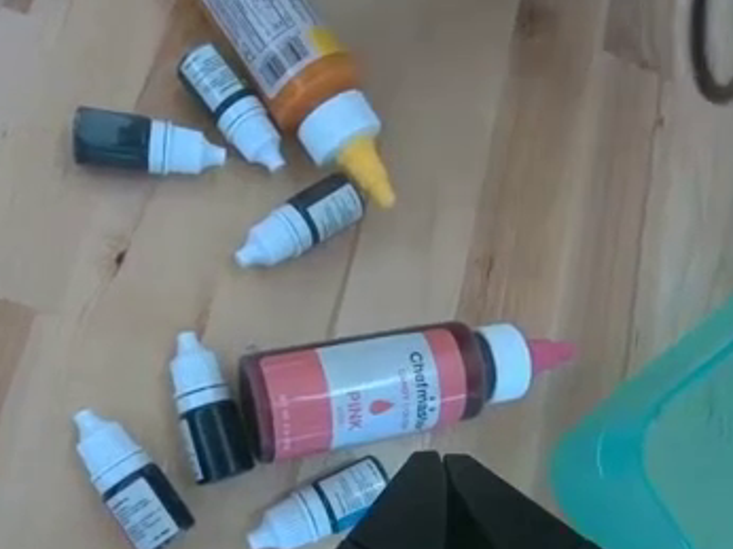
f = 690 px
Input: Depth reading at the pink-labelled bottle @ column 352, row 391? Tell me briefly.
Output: Close to 212 mm.
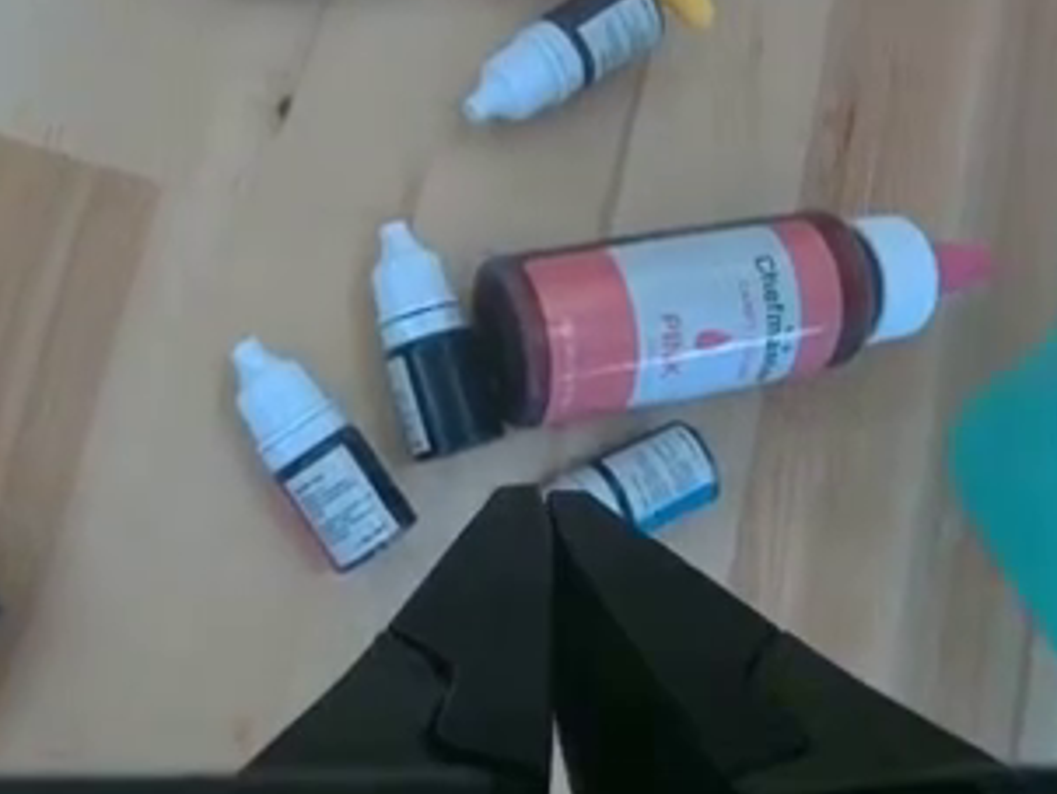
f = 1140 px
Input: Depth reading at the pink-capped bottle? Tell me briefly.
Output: Close to 220 mm.
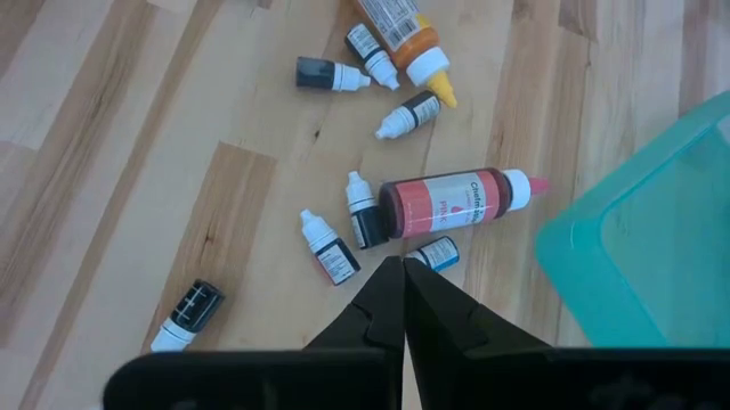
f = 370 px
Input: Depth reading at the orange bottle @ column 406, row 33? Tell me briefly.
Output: Close to 240 mm.
